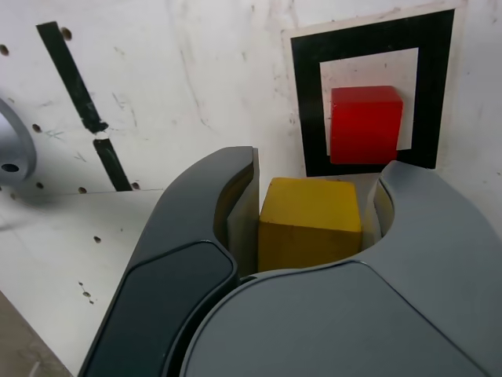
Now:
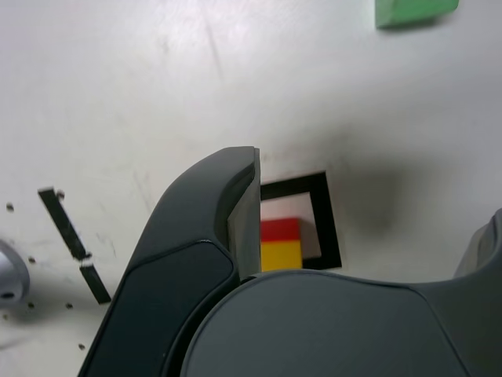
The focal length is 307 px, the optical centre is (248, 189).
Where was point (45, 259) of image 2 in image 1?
[52, 127]
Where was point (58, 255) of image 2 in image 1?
[67, 123]
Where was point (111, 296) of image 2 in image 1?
[131, 185]
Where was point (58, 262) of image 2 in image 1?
[67, 133]
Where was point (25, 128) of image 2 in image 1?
out of view
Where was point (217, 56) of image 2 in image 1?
out of view
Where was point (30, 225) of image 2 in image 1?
[31, 78]
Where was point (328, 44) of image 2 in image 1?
out of view
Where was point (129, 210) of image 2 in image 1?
[157, 63]
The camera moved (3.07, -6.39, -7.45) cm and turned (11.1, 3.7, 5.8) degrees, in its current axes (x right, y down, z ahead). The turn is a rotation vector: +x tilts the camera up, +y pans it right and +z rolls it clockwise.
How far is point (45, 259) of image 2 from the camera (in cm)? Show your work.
Match in image 1: (52, 127)
Lens distortion: small
Without the rotation = (52, 127) rotated by (-11.1, -3.7, -5.8) degrees = (23, 207)
Shift in y = 207 - 259 = -52 px
Pixels from centre = 207 - 189 = 18 px
Depth = (focal length × move down - pixels from centre × move ahead) / shift = (307 × (-6.39) - 18 × (-7.45)) / (-52) = (-1961.73 - (-134.1)) / (-52) = -1827.63 / (-52) = 35.1 cm
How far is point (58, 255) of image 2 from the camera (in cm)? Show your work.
Match in image 1: (67, 123)
Lens distortion: small
Without the rotation = (67, 123) rotated by (-11.1, -3.7, -5.8) degrees = (40, 202)
Shift in y = 202 - 255 = -53 px
Pixels from centre = 202 - 189 = 13 px
Depth = (focal length × move down - pixels from centre × move ahead) / shift = (307 × (-6.39) - 13 × (-7.45)) / (-53) = (-1961.73 - (-96.85)) / (-53) = -1864.88 / (-53) = 35.2 cm
